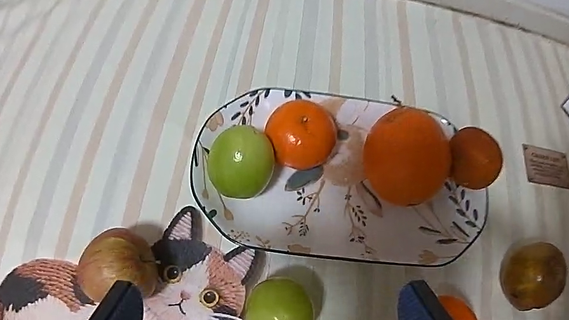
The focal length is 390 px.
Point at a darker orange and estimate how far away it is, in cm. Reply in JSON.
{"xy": [477, 157], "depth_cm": 30.3}
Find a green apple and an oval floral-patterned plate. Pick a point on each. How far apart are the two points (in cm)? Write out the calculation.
Green apple: at (240, 162), depth ~ 31.0 cm
Oval floral-patterned plate: at (450, 237), depth ~ 33.2 cm
Difference across the image ~ 20.3 cm
Depth difference = 33.2 - 31.0 = 2.2 cm
Distance = sqrt(difference across the image**2 + depth difference**2) = sqrt(20.3**2 + 2.2**2) = 20.4 cm
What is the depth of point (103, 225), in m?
0.350
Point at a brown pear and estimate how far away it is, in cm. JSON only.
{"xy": [534, 276], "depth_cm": 28.0}
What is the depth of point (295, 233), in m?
0.337
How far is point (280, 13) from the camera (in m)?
0.459
